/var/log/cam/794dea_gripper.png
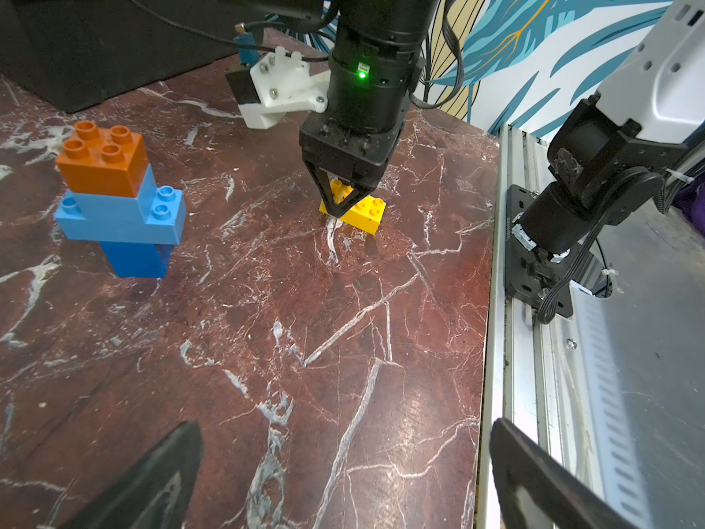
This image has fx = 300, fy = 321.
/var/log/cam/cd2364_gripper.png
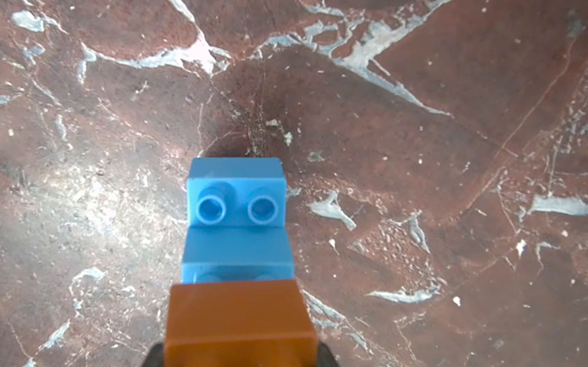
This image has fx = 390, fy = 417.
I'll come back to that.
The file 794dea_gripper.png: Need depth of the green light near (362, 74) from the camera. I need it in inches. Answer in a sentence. The estimated depth of the green light near (362, 74) from the camera is 7.4 inches.
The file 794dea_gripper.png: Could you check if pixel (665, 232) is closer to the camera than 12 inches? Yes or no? No
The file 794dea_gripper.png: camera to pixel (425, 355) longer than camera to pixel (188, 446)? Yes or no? Yes
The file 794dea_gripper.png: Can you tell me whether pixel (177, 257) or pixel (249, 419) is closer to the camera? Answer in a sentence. Of pixel (177, 257) and pixel (249, 419), the one in front from the camera's view is pixel (249, 419).
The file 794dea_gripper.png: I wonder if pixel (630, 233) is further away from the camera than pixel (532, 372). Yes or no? Yes
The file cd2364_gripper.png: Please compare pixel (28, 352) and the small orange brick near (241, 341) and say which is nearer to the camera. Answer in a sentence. Between pixel (28, 352) and the small orange brick near (241, 341), the one closer to the camera is the small orange brick near (241, 341).
